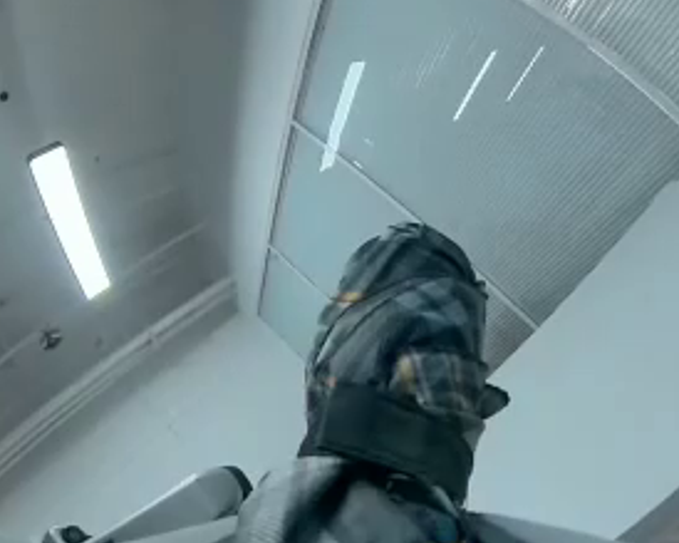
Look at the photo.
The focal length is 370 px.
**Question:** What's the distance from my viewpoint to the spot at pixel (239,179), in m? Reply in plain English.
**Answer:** The photo places the spot at pixel (239,179) at a depth of 2.62 metres.

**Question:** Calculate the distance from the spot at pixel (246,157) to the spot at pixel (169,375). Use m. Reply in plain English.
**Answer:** The vector from the spot at pixel (246,157) to the spot at pixel (169,375) has a length of 1.97 metres.

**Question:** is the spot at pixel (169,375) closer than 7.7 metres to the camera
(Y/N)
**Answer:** Y

